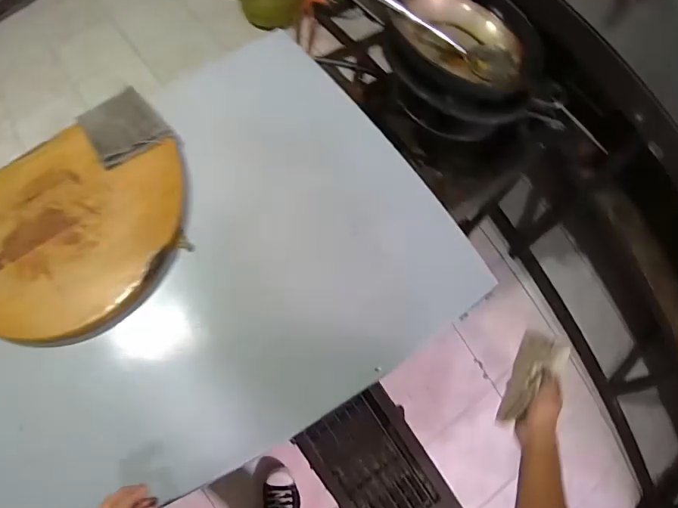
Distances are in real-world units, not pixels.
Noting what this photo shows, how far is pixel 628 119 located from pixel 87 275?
3.861 feet

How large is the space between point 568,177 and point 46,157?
1258 mm

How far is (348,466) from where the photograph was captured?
1.276 m

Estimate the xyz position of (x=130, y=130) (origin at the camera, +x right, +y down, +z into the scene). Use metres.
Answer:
(-0.309, -0.188, 0.632)

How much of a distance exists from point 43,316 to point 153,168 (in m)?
0.268

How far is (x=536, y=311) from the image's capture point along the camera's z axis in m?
1.362

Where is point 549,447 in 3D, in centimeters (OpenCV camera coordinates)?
(27.7, 23.6, 50.5)

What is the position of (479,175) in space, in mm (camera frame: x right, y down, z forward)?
(310, -161, 962)

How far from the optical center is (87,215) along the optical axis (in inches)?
22.99

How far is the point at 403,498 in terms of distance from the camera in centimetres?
123.5

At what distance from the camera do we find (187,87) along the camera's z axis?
658 mm

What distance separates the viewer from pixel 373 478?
1.271 metres

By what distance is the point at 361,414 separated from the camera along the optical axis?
1297 millimetres

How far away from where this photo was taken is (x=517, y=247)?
1.451 m

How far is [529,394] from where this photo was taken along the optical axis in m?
0.574
